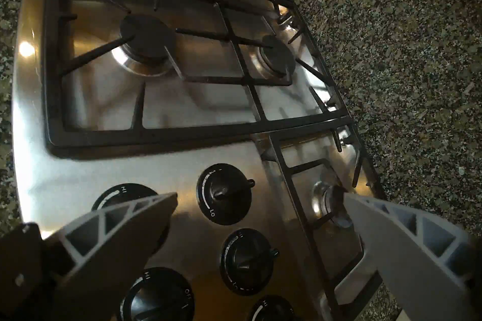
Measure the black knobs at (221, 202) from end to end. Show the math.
Physical span ≈ 6.7 cm
Edges: (218, 224), (229, 164)
Span in the image = √((229 - 218)² + (224 - 164)²) = 61 px
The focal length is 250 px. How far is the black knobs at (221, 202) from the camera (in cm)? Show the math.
Distance = focal length × physical span / span in the image = 250 × 6.7 / 61 = 27.5 cm
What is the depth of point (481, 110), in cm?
36.9
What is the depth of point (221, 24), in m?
0.37
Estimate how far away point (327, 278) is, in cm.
28.3
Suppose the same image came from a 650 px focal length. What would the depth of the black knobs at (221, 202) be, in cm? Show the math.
Distance = focal length × physical span / span in the image = 650 × 6.7 / 61 = 71.4 cm
